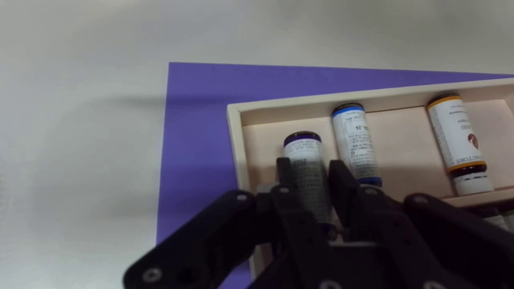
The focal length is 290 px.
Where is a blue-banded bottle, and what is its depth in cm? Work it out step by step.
Location: (355, 141)
Edges: (339, 151), (372, 143)
Apparent size = sqrt((372 - 339)^2 + (151 - 143)^2) = 34 px
Physical size: about 2.3 cm
Distance from the camera = focal length * physical size / apparent size = 290 * 2.3 / 34 = 19.6 cm
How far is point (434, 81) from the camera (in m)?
0.267
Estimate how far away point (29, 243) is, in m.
0.177
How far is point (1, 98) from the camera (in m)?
0.209
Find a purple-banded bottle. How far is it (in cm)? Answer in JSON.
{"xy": [307, 177], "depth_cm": 17.1}
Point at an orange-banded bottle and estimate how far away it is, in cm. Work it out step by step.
Location: (457, 134)
Edges: (442, 95), (475, 194)
Apparent size = sqrt((475 - 442)^2 + (194 - 95)^2) = 104 px
Physical size: about 7.7 cm
Distance from the camera = focal length * physical size / apparent size = 290 * 7.7 / 104 = 21.5 cm
